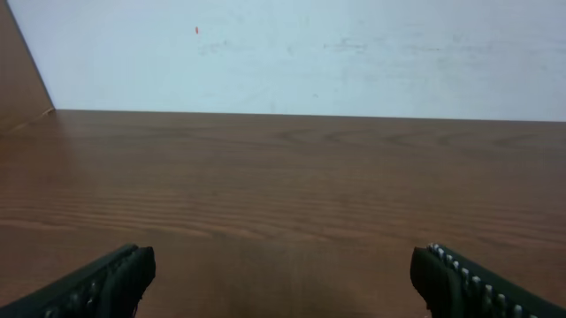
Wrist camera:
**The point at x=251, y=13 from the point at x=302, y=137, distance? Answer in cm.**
24.0cm

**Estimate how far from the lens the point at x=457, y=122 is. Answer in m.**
0.586m

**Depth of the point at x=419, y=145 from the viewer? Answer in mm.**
503mm

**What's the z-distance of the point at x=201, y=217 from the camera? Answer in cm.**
34.7cm

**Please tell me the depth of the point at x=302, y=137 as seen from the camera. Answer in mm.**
526mm

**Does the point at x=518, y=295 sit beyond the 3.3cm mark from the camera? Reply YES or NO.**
YES

